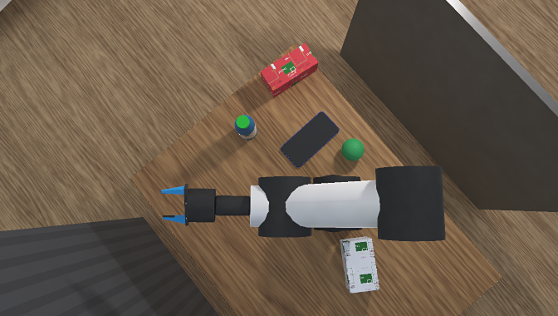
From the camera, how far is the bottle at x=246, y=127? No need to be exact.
41 inches
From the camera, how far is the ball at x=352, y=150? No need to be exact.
44 inches
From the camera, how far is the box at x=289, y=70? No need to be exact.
44 inches
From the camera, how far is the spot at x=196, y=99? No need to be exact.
72 inches
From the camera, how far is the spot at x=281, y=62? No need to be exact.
44 inches
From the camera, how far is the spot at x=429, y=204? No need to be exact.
28 inches
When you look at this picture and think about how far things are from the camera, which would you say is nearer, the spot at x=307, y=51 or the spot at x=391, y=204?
the spot at x=391, y=204
